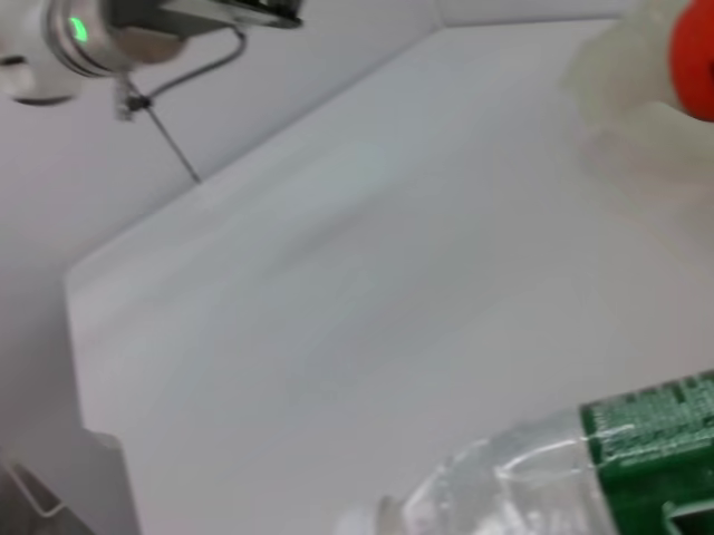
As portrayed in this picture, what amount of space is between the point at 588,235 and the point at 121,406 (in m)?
0.354

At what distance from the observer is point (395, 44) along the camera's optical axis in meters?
0.916

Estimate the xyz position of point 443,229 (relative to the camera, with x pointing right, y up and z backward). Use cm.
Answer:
(5.9, 3.0, -50.4)

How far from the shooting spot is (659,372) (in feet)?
0.990

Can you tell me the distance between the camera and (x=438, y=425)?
0.338 m

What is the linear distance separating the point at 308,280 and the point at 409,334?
149 millimetres

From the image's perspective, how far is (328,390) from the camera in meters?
0.404

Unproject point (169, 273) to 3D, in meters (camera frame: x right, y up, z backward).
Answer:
(-0.201, -0.004, -0.696)

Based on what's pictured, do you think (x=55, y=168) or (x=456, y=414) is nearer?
(x=456, y=414)

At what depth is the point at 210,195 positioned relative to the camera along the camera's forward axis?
86.7 centimetres

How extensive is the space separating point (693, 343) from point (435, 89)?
1.813ft

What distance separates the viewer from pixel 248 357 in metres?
0.482

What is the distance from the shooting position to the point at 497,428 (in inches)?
12.52

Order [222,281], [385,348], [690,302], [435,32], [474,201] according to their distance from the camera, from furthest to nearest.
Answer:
[435,32]
[222,281]
[474,201]
[385,348]
[690,302]

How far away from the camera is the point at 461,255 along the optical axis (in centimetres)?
46.1

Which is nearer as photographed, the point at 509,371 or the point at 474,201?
the point at 509,371

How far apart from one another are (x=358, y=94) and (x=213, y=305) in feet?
1.478
